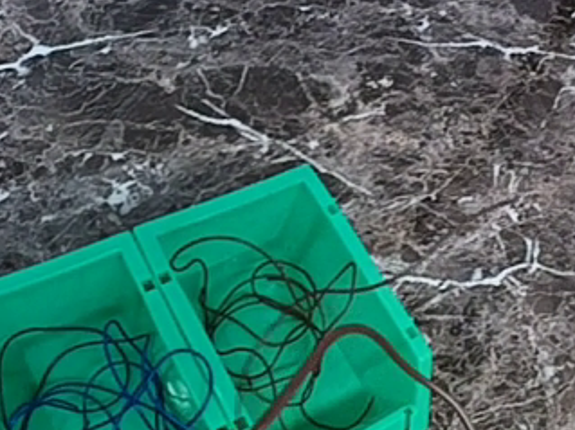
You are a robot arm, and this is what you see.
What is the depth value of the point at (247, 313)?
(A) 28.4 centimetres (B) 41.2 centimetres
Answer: (B)
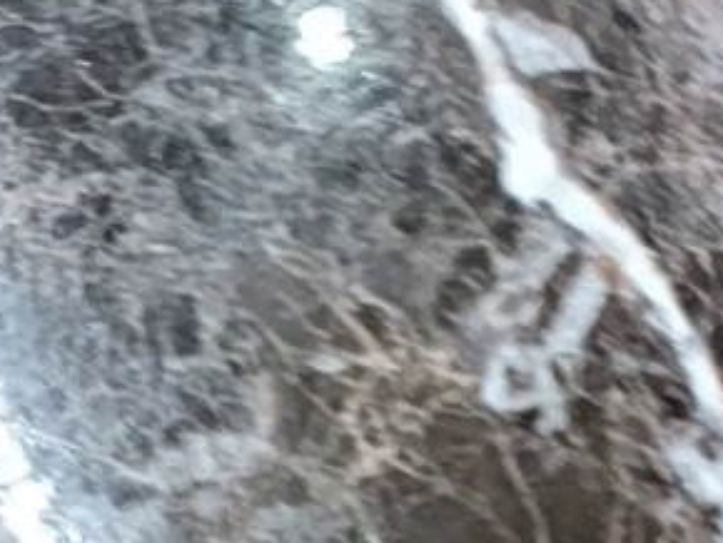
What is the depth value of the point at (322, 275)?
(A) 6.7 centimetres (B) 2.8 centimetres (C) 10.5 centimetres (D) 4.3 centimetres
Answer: (C)
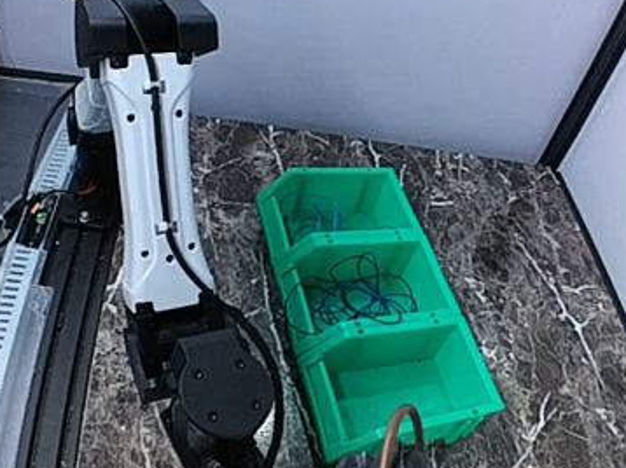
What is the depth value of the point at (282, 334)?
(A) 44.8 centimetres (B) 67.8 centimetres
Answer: (B)
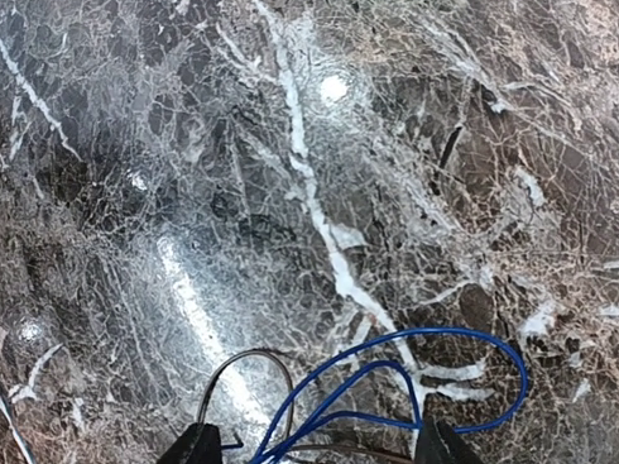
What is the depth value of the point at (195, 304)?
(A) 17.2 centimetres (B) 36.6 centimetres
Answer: (A)
